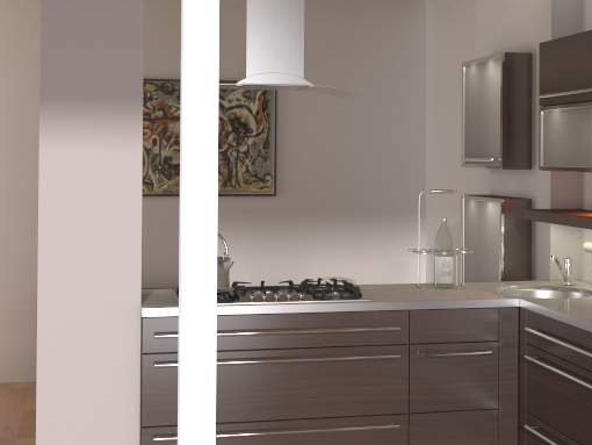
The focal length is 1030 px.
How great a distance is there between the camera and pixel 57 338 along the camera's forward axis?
4.14 metres

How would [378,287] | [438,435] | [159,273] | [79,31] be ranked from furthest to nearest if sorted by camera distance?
[159,273], [378,287], [438,435], [79,31]

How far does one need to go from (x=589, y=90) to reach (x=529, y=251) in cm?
129

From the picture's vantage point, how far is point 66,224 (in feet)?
13.5

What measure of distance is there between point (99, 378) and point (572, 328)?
73.3 inches

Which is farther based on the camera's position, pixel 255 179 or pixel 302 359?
pixel 255 179

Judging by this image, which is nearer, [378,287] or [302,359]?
[302,359]

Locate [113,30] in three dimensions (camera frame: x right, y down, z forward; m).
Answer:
(-0.73, -0.77, 4.10)

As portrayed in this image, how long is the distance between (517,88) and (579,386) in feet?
6.09

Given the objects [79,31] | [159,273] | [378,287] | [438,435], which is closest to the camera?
[79,31]

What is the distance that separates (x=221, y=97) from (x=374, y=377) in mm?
3293

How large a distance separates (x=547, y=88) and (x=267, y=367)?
1.80 meters

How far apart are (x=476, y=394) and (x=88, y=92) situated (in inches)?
80.3

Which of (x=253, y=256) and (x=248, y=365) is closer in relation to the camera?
(x=248, y=365)

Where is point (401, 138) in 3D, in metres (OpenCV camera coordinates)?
(0.76, -0.60, 7.39)

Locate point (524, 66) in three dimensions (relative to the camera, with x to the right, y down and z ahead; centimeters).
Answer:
(117, -80, 520)

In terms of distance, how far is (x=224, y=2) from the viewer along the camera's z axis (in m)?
7.09

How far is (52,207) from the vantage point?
4.10m

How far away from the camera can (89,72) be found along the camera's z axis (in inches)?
161

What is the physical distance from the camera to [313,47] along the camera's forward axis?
23.7 feet

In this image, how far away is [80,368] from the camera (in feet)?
13.7

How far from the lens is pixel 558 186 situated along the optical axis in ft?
16.5

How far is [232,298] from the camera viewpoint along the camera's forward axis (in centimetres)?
429
